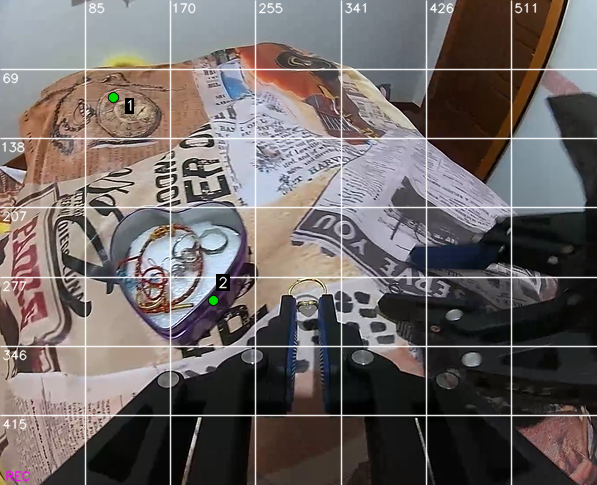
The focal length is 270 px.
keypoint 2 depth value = 15.8 cm.
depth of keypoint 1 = 36.0 cm.
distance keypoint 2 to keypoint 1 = 46.1 cm.
